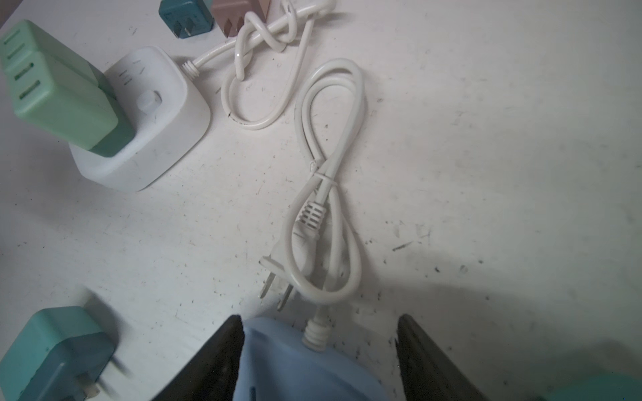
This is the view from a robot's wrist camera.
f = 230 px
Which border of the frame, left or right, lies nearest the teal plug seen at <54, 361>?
Left.
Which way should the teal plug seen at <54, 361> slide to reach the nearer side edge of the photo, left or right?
Left.
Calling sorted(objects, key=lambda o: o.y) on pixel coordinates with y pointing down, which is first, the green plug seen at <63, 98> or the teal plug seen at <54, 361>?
The green plug.
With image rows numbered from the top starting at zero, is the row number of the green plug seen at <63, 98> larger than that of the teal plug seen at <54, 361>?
No.
